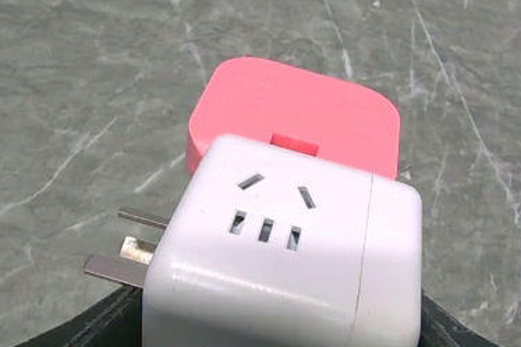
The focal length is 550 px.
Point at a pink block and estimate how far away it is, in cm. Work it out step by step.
Pixel: (325, 117)
Endpoints: (192, 114), (399, 120)
Apparent span = sqrt((399 - 192)**2 + (120 - 114)**2) = 207 px
Actual span ~ 6.8 cm
Distance = focal length * actual span / apparent span = 550 * 6.8 / 207 = 18.1 cm
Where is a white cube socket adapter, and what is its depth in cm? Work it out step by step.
Pixel: (282, 301)
Endpoints: (153, 259), (419, 333)
Apparent span = sqrt((419 - 153)**2 + (333 - 259)**2) = 276 px
Actual span ~ 5.5 cm
Distance = focal length * actual span / apparent span = 550 * 5.5 / 276 = 11.0 cm
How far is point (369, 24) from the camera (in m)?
0.489
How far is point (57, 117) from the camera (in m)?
0.337
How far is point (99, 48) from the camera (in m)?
0.374
